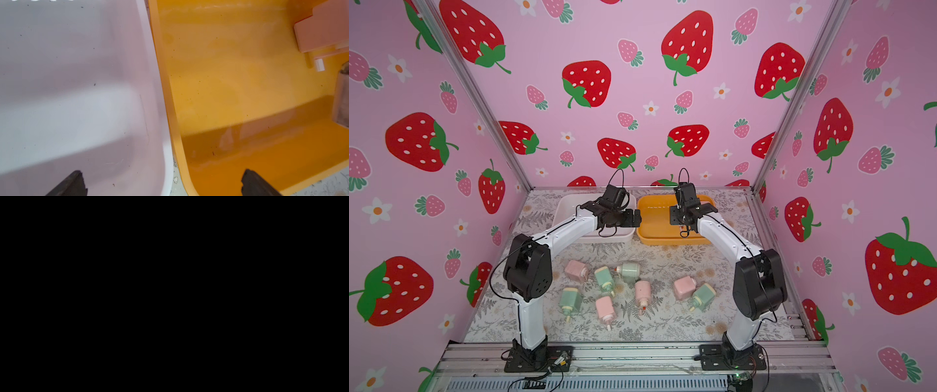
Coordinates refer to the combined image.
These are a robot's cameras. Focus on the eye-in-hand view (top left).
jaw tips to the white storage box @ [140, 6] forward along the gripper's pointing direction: 0.098 meters
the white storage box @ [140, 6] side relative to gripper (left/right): left
